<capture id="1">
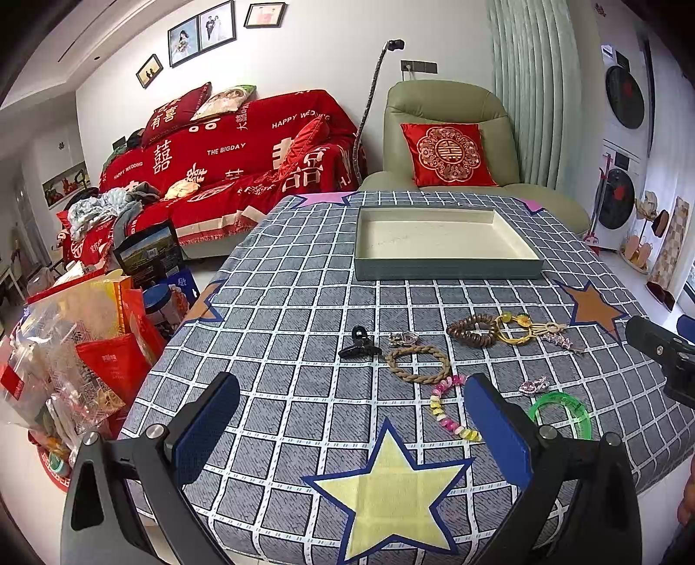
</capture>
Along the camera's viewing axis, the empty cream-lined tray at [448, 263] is 33.9 cm out.
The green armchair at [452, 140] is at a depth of 105.8 cm.
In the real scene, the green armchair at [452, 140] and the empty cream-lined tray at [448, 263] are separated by 107.0 cm, point to point.
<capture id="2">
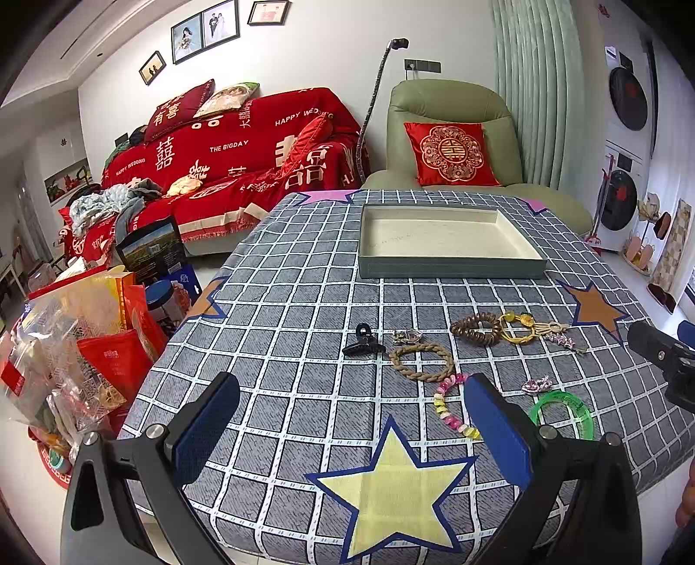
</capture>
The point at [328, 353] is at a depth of 27.3 cm.
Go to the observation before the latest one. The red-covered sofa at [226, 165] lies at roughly 151.0 cm from the camera.
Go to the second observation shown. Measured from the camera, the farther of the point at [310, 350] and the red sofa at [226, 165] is the red sofa at [226, 165].
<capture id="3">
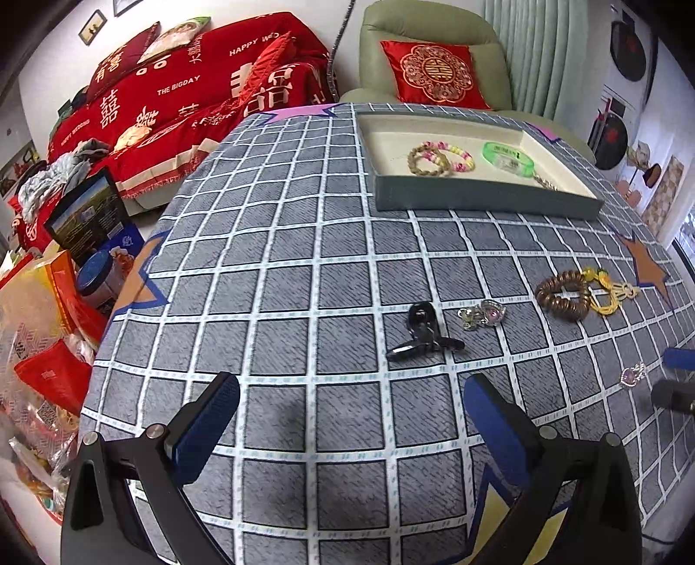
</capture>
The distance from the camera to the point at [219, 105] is 91.9 cm.
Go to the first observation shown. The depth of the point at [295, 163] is 101.9 cm.
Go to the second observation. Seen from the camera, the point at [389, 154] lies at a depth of 127.5 cm.
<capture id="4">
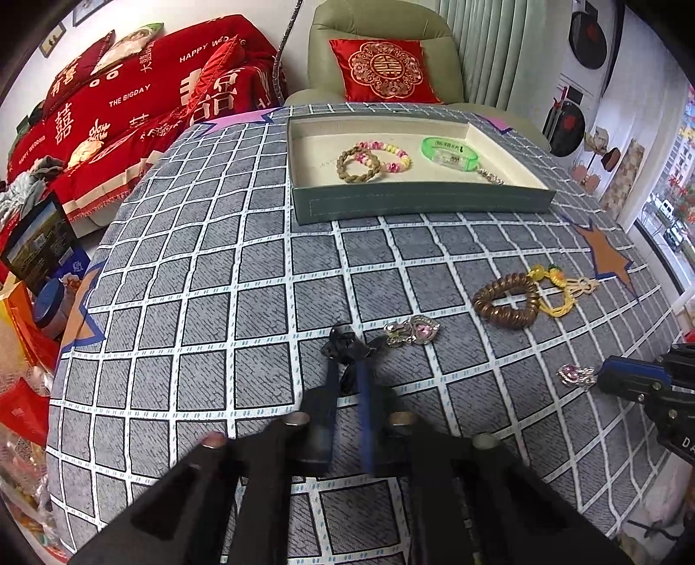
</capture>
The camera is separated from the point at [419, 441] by 6.8 cm.
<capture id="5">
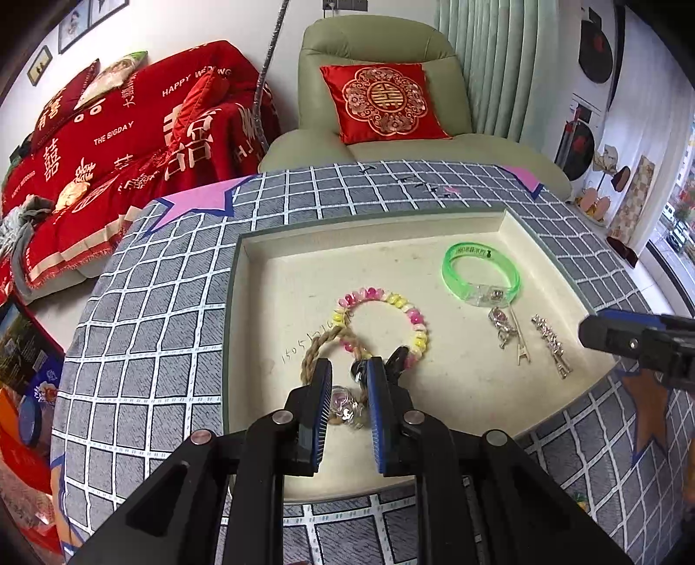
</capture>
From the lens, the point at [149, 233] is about 29.3 cm away.
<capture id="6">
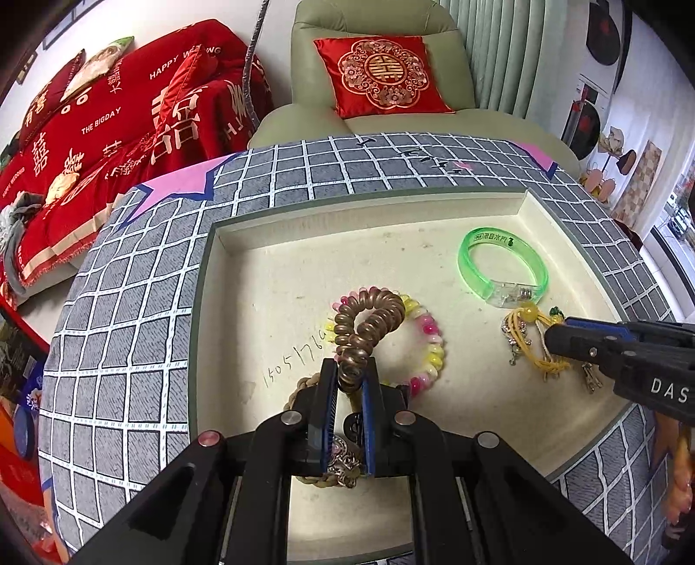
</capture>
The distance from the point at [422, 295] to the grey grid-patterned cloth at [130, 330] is 22.6 cm.
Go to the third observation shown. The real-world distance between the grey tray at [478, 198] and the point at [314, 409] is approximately 21.4 cm.
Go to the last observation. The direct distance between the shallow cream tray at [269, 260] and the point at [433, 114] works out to 84.4 cm.
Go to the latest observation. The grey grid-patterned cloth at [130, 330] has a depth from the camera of 16.0 cm.
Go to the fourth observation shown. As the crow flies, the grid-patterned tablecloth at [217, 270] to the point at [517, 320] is 21.0 cm.
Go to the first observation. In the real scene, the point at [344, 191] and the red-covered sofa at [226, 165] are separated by 104.0 cm, point to point.
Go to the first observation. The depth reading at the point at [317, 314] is 32.2 cm.
